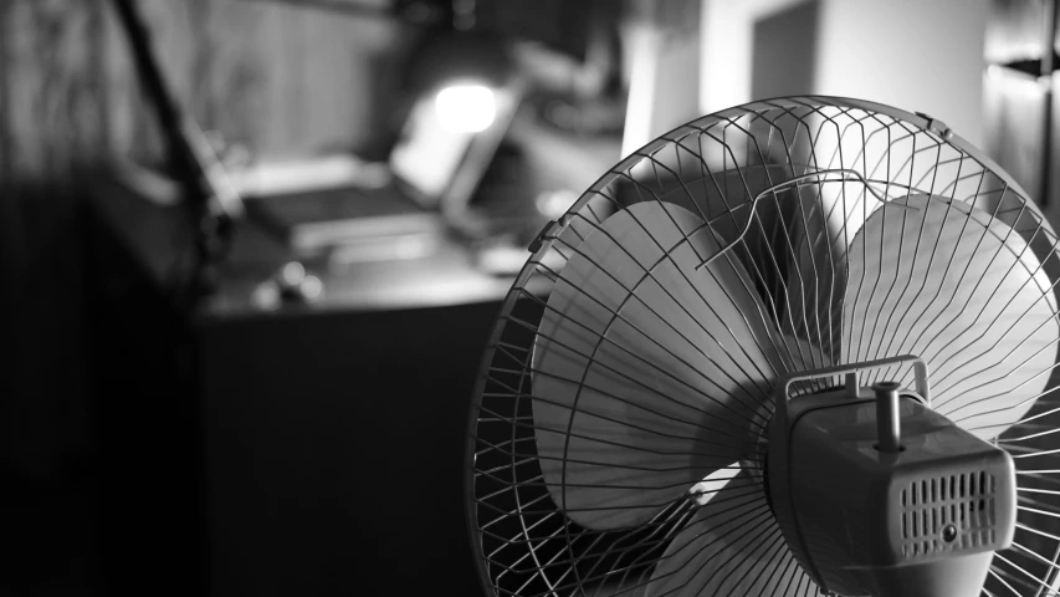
how about the laptop screen at pixel (x=446, y=149), is it farther than 4 feet from the camera

Yes

Tell me how far into the scene the laptop at pixel (x=378, y=189) sits, measured from the camera.

7.1 feet

is the camera less than 1.5 feet away from point (x=743, y=365)

No

Give me the depth of the fan blade at pixel (x=648, y=368).

3.7 feet

Depth of point (x=950, y=72) from the viewer?

4.6 feet

